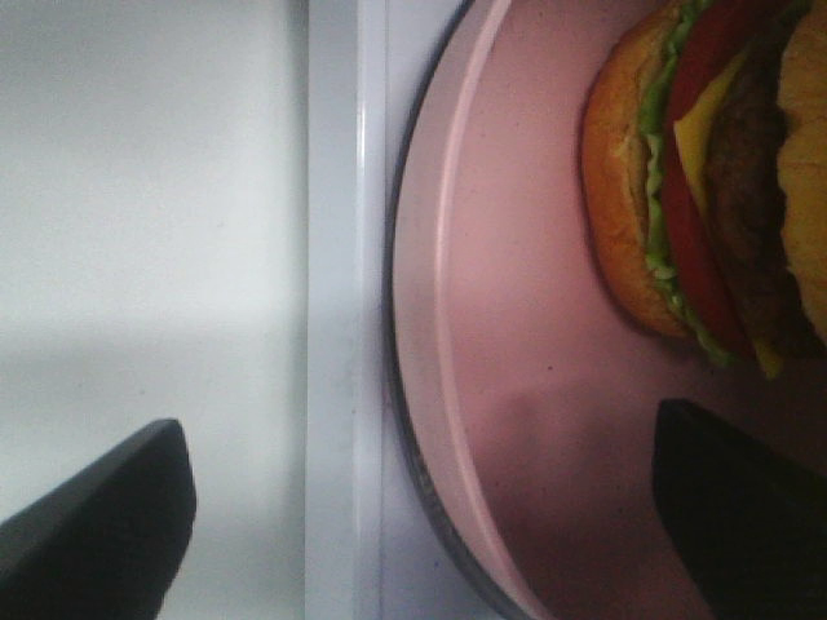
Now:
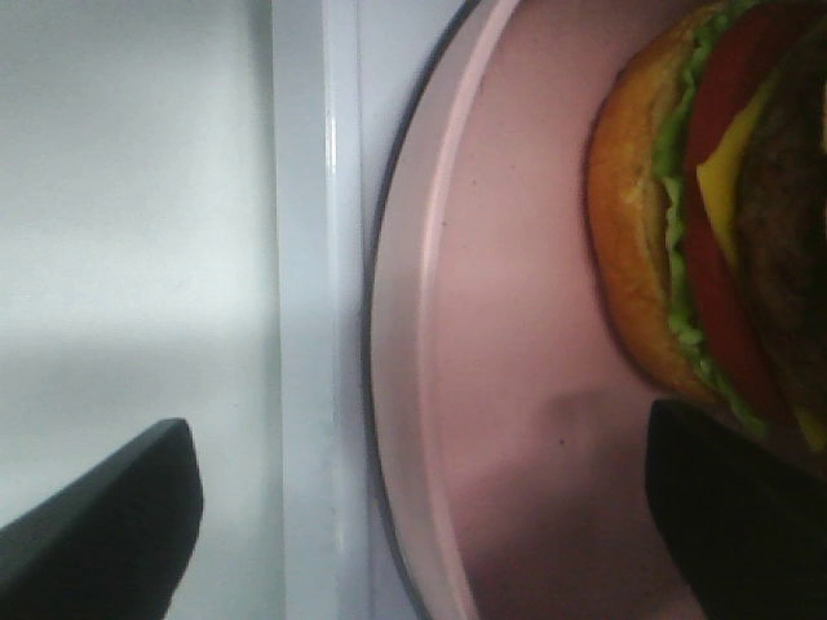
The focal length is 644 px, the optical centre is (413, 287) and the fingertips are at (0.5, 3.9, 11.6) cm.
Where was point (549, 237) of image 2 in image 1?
[546, 188]
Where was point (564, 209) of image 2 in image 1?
[561, 165]
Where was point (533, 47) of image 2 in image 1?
[538, 19]
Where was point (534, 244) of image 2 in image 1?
[533, 193]
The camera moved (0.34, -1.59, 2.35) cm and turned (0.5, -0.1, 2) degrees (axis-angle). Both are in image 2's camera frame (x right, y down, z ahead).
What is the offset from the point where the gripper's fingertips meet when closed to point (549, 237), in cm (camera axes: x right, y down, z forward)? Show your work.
In image 1: (546, 188)
Lens distortion: small
Without the rotation = (546, 188) rotated by (-0.5, 0.1, -2) degrees = (544, 189)
Parallax in y = 189 - 237 = -48 px
Pixels from centre = 189 - 287 = -98 px
Depth = (focal length · move down - pixels from centre · move ahead) / parallax = (644 · (-1.59) - (-98) · 2.35) / (-48) = (-1023.96 - (-230.3)) / (-48) = -793.66 / (-48) = 16.5 cm
Right of the camera = (x - centre x) · depth / focal length = (549 - 413) · 16.5 / 644 = 3.5 cm
Down from the camera = (y - centre y) · depth / focal length = (237 - 287) · 16.5 / 644 = -1.3 cm
From the fingertips = (right, down, depth) - fingertips = (3.5, -1.3, 16.5) - (0.5, 3.9, 11.6) = (3.0, -5.2, 4.9) cm
Between the fingers? no
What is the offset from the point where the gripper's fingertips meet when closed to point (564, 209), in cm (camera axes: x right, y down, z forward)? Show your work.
In image 1: (561, 165)
Lens distortion: small
Without the rotation = (561, 165) rotated by (-0.5, 0.1, -2) degrees = (558, 166)
Parallax in y = 166 - 209 = -43 px
Pixels from centre = 166 - 287 = -121 px
Depth = (focal length · move down - pixels from centre · move ahead) / parallax = (644 · (-1.59) - (-121) · 2.35) / (-43) = (-1023.96 - (-284.35)) / (-43) = -739.61 / (-43) = 17.2 cm
Right of the camera = (x - centre x) · depth / focal length = (564 - 413) · 17.2 / 644 = 4.0 cm
Down from the camera = (y - centre y) · depth / focal length = (209 - 287) · 17.2 / 644 = -2.1 cm
From the fingertips = (right, down, depth) - fingertips = (4.0, -2.1, 17.2) - (0.5, 3.9, 11.6) = (3.5, -6.0, 5.6) cm
Between the fingers? no
